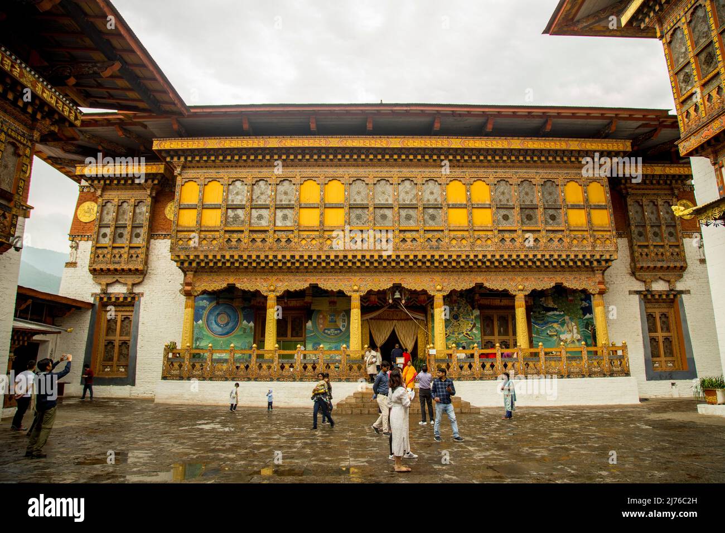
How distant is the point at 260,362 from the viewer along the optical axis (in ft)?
56.2

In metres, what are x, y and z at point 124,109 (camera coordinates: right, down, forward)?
(-7.00, -4.61, 12.55)

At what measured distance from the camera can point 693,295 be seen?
2080cm

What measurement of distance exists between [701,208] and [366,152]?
12.3 meters

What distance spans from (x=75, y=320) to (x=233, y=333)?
7599 millimetres

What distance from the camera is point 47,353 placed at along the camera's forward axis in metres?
19.6

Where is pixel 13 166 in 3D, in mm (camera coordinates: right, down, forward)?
(-8618, -2455, 10547)

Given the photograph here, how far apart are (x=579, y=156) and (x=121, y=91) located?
18.3m

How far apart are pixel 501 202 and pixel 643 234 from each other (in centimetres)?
801

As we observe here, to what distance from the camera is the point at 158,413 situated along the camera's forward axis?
1391 centimetres

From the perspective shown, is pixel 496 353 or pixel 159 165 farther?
pixel 159 165

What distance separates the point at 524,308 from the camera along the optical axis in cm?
1859

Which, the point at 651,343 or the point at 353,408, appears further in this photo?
the point at 651,343

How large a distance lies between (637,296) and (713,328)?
3.96m

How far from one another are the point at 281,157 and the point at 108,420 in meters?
12.1

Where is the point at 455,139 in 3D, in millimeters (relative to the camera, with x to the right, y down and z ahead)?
(4126, -5637, 19000)

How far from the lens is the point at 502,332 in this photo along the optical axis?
2075 centimetres

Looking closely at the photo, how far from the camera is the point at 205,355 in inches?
758

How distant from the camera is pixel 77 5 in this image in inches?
362

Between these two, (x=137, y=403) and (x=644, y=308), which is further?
(x=644, y=308)
